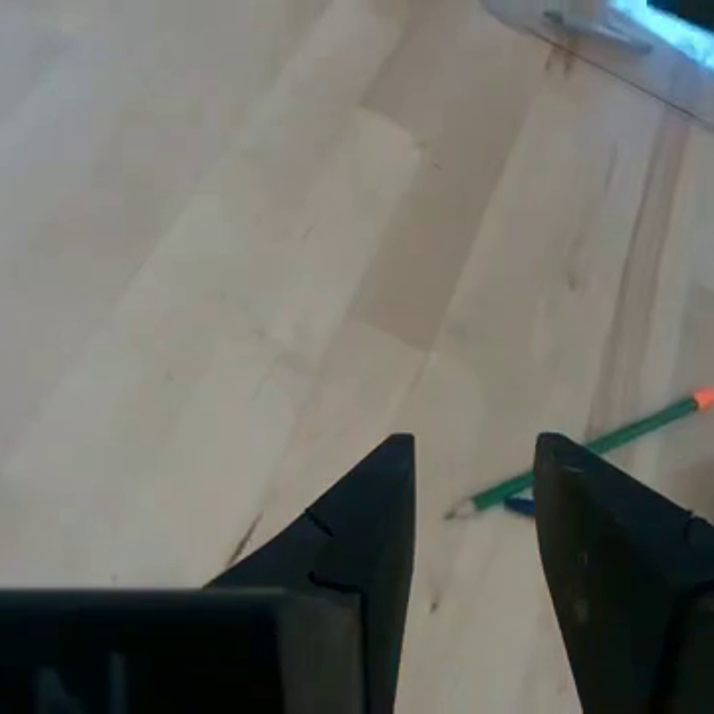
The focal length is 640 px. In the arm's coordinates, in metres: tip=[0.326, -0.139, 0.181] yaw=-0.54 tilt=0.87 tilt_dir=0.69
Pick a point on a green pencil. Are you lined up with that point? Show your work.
Green pencil: at (697, 403)
Where the gripper would land if lowered vertically: (276, 594)
Gap right in the image ≈ 0.229 m
Gap up in the image ≈ 0.112 m
Image right, in the arm's axes = (cos(yaw), sin(yaw)) = (cos(-0.54), sin(-0.54)) = (0.858, -0.514)
Image up, in the arm's axes = (-sin(yaw), cos(yaw)) = (0.514, 0.858)
Move = gap right · image right + gap up · image up = 0.229 · (0.858, -0.514) + 0.112 · (0.514, 0.858) = (0.254, -0.022) m
Goal = tip + move = (0.326, -0.139) + (0.254, -0.022) = (0.580, -0.161) m
Length of the move = √(0.254² + (-0.022)²) = 0.255 m
Lined up (within 0.02 m)? 0.255 ≥ 0.02, so no
